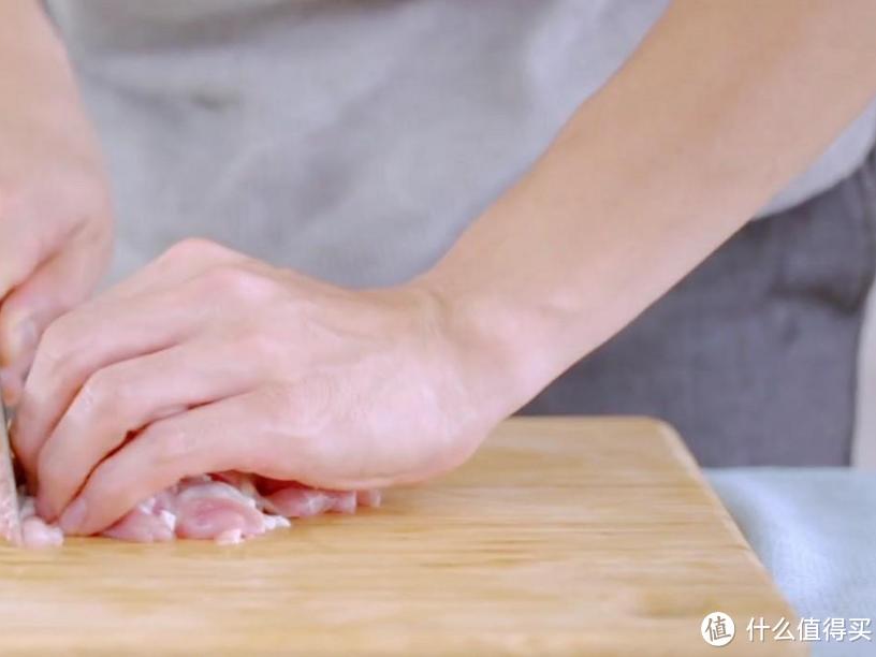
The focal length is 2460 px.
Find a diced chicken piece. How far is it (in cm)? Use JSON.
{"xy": [215, 511], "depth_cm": 76.0}
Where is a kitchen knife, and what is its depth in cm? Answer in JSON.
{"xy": [3, 428], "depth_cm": 76.7}
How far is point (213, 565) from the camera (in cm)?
73.4
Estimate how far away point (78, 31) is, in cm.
100.4
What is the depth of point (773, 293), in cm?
99.7
